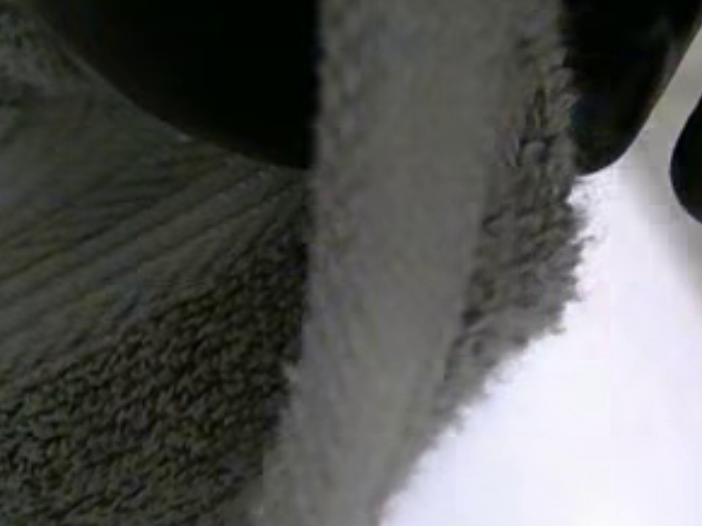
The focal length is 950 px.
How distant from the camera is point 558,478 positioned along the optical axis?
18.44 inches

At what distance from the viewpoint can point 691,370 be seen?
610 mm

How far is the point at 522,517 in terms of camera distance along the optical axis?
1.435 ft

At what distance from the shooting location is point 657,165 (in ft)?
2.202

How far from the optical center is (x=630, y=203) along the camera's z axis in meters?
0.677
